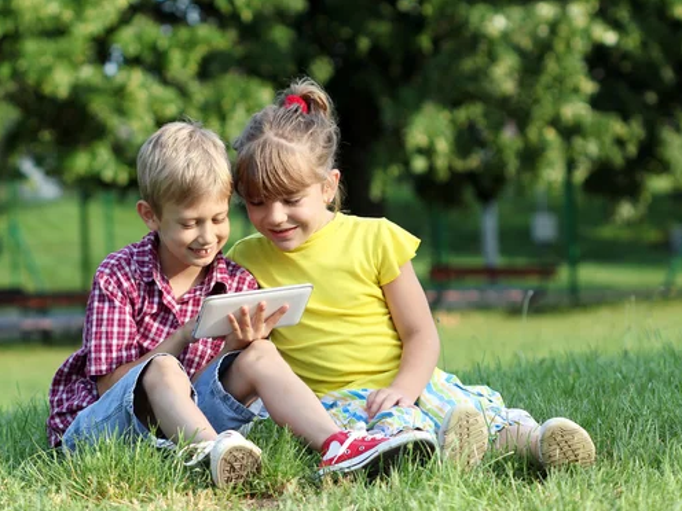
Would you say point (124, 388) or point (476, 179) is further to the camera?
point (476, 179)

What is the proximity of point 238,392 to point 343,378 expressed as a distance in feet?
1.28

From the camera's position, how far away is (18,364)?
13.7 meters

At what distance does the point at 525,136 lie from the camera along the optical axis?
14582mm

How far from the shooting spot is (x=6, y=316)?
23.9m

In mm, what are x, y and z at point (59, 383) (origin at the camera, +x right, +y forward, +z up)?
(-972, 3953, -444)

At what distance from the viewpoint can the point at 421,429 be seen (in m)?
3.54

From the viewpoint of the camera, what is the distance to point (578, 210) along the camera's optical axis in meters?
41.6

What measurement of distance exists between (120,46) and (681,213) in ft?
99.9

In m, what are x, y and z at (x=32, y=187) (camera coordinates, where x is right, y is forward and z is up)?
(-3.89, 14.43, 0.86)

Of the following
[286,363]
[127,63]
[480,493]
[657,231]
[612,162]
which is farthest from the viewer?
[657,231]

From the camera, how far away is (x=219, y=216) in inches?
148

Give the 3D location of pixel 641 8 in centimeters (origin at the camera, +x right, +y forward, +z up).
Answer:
(402, 1531, 330)

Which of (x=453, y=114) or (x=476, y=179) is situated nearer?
(x=453, y=114)

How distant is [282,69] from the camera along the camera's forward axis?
13922mm

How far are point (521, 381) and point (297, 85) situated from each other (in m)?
1.75

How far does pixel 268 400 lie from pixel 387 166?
36.3 feet

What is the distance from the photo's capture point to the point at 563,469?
322 centimetres

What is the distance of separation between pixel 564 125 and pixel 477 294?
5.88 meters

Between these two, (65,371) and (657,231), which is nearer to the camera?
(65,371)

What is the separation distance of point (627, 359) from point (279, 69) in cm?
916

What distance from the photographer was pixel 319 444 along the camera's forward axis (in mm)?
3522

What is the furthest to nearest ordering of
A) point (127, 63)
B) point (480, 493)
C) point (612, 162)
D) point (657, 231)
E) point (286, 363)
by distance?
1. point (657, 231)
2. point (612, 162)
3. point (127, 63)
4. point (286, 363)
5. point (480, 493)
